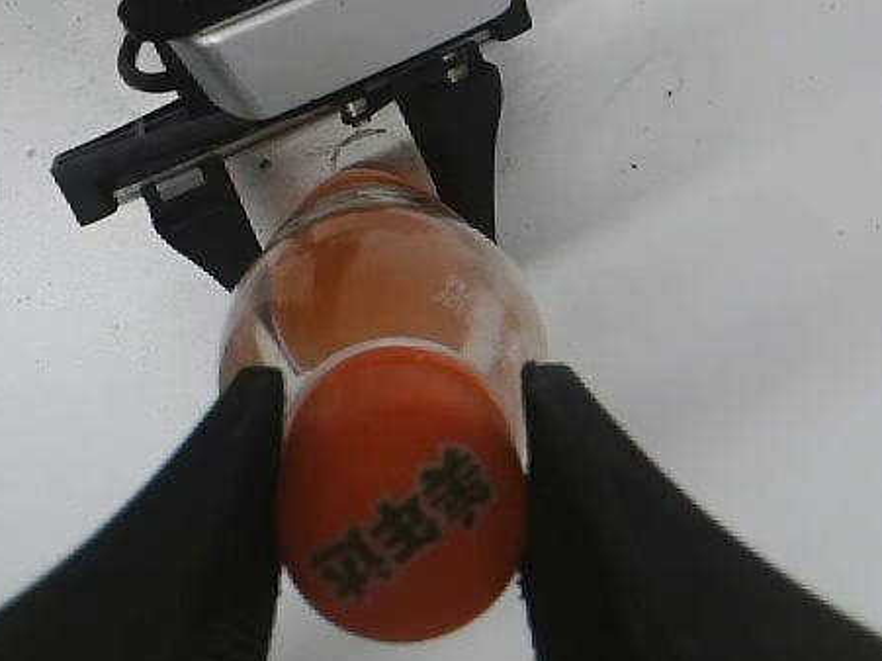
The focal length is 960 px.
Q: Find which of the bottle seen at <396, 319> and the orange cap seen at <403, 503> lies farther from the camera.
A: the bottle
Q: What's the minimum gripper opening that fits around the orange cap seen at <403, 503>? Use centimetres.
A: 3 centimetres
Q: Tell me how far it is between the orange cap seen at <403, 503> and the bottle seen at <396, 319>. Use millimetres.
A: 36 millimetres
